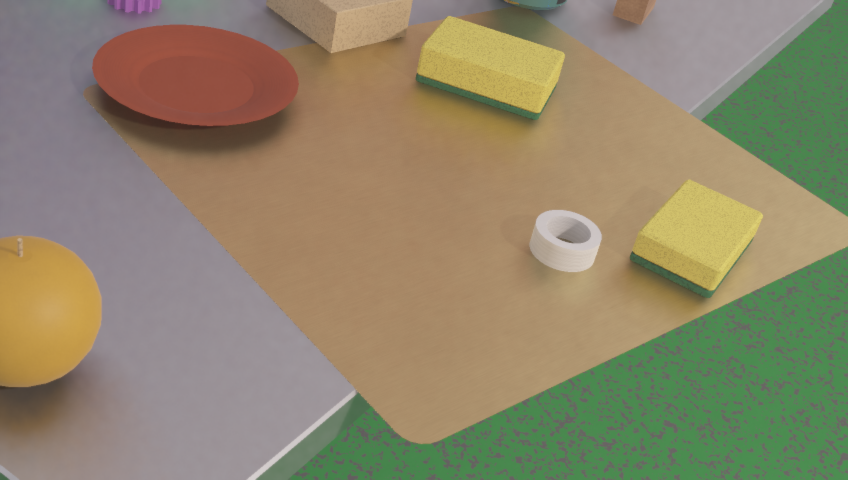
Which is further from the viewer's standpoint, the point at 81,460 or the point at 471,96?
the point at 471,96

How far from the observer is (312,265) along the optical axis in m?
0.737

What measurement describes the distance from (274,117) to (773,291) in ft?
6.110

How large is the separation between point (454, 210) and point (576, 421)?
4.282ft

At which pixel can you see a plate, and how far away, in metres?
(195, 75), 0.897 metres

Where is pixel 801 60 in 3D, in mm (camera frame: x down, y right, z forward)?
(-564, 1187, 3557)

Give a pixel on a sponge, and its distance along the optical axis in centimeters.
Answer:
(490, 67), 93.7 centimeters

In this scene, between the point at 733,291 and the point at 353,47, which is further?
the point at 353,47

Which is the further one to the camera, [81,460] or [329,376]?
[329,376]

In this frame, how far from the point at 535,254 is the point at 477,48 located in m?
0.243

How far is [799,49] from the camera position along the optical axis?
3.625 metres

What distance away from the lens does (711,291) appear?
0.786 meters

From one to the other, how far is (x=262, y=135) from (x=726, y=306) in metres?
1.762

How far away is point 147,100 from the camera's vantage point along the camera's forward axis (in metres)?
0.844

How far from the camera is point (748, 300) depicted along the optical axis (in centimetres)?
245.5

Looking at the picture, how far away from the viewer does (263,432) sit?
24.14 inches

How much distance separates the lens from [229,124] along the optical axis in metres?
0.829

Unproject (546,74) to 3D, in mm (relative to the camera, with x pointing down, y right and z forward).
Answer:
(-138, 102, 943)

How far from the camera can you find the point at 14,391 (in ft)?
1.982
